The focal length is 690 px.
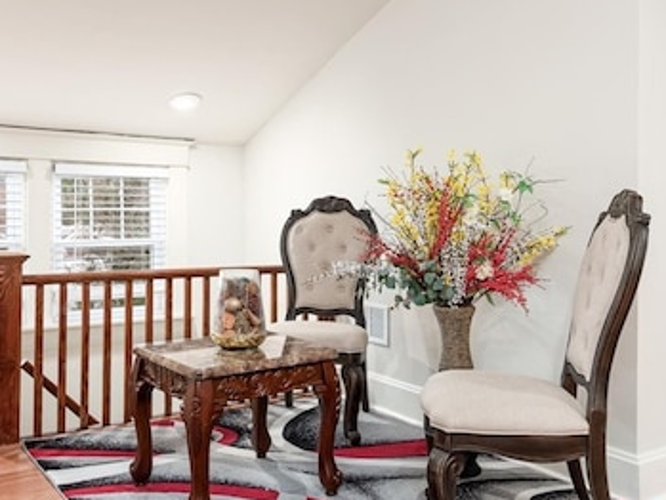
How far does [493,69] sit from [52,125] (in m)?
2.98

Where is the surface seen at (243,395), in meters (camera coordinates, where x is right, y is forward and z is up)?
(-0.32, 2.41, -0.51)

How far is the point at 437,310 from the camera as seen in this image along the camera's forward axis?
291cm

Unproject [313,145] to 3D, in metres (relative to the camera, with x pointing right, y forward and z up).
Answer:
(-0.13, 4.55, 0.69)

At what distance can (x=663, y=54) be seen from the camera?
107 inches

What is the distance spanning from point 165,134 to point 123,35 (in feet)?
4.51

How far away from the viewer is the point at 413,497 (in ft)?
8.66

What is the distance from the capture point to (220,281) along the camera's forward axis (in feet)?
8.70

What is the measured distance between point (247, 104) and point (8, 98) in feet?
4.99

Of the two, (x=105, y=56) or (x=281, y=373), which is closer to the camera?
(x=281, y=373)

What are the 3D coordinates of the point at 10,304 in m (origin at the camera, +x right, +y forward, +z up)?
(-1.54, 3.24, -0.26)

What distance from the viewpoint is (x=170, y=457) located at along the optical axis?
3.06 meters

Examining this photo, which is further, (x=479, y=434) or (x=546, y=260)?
(x=546, y=260)

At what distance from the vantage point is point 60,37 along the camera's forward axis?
3.63 m

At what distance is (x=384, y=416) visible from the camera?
379 centimetres

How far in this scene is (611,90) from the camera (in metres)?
2.74

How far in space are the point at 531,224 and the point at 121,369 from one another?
3.09 meters

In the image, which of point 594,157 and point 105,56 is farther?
point 105,56

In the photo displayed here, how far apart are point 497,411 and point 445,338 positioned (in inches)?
31.8

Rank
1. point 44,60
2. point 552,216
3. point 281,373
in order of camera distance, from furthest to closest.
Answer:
point 44,60
point 552,216
point 281,373

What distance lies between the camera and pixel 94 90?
4.24m

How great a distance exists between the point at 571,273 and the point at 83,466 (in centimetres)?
225

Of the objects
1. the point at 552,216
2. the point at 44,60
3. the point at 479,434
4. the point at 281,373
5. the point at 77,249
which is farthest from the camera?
the point at 77,249
